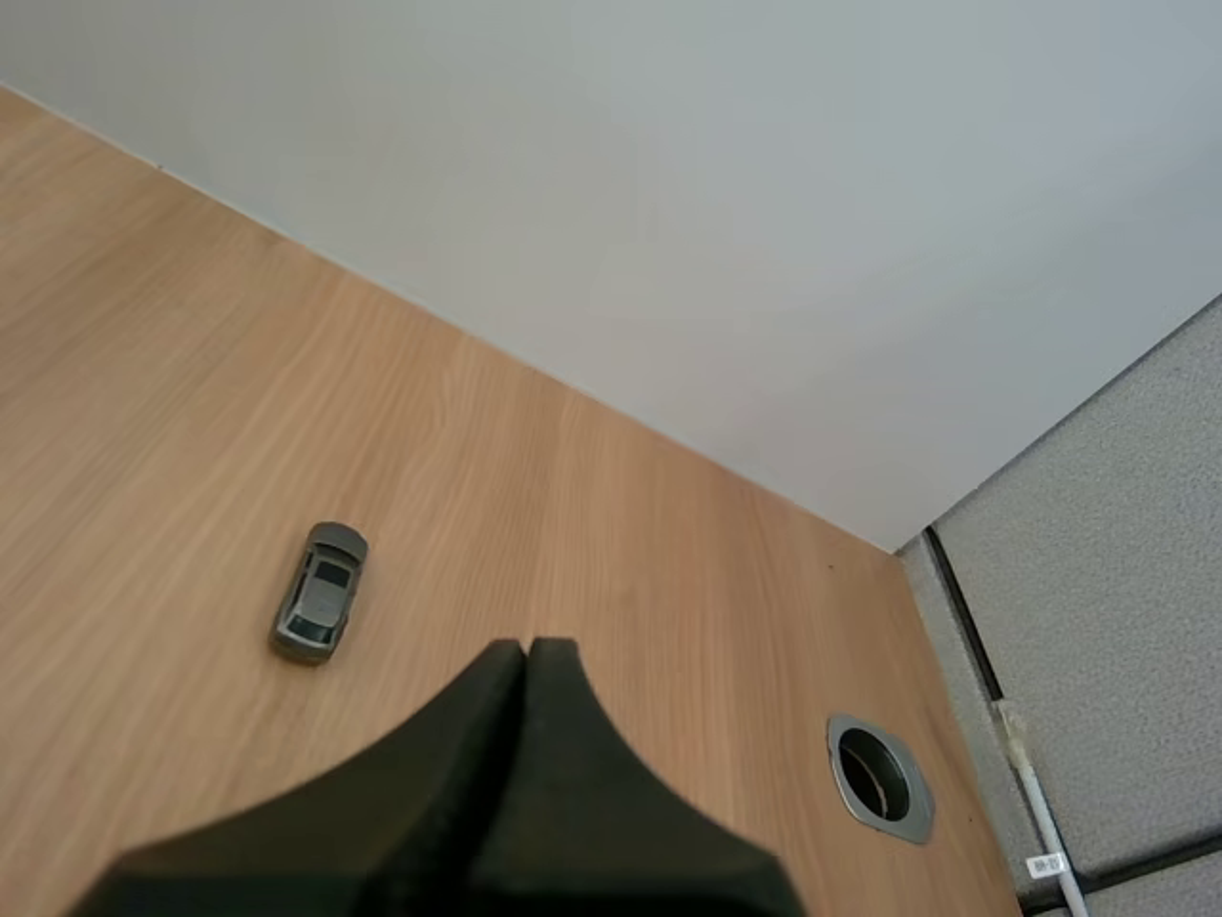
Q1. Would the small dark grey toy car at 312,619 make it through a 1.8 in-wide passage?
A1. Yes.

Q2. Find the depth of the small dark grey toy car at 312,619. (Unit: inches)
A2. Around 11.4 in.

